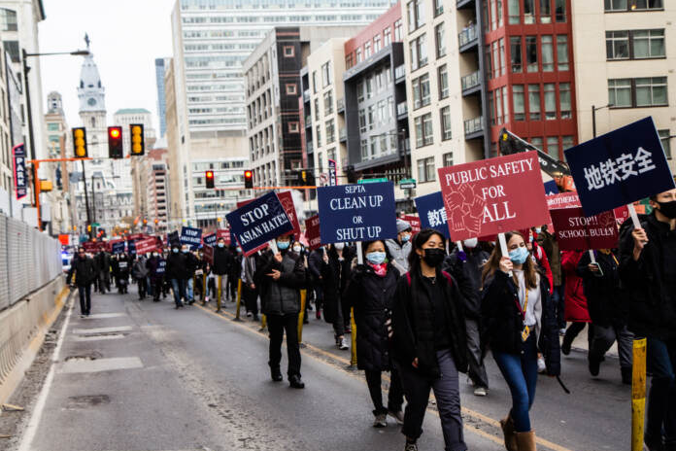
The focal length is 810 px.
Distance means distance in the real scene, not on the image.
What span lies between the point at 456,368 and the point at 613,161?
208 cm

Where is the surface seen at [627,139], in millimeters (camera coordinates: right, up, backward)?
(2285, 677, -6399)

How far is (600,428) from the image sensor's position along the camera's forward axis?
754 cm

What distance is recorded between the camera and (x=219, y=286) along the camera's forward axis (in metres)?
23.0

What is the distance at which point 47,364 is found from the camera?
45.1 ft

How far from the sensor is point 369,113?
226 feet

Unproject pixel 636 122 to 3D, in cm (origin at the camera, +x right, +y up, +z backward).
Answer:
(238, 82, -646)

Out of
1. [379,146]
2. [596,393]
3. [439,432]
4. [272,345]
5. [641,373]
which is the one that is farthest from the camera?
[379,146]

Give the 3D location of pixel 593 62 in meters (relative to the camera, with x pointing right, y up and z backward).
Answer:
(15.15, 9.63, -48.09)

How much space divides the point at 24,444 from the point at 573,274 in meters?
7.56

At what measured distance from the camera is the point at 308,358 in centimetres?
1291

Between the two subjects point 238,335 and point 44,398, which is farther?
point 238,335

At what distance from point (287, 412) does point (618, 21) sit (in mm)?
45068

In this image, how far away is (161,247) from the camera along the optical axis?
3697 centimetres

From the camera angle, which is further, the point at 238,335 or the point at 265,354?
the point at 238,335

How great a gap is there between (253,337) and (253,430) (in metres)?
8.18

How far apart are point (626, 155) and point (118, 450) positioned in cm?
512

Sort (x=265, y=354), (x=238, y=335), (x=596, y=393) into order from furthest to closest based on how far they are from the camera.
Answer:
1. (x=238, y=335)
2. (x=265, y=354)
3. (x=596, y=393)

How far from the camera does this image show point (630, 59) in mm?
48090

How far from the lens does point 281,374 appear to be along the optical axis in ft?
36.1

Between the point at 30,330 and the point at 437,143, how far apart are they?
41918mm

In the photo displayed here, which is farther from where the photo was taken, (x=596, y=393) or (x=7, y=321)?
(x=7, y=321)

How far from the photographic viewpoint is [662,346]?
6154 mm
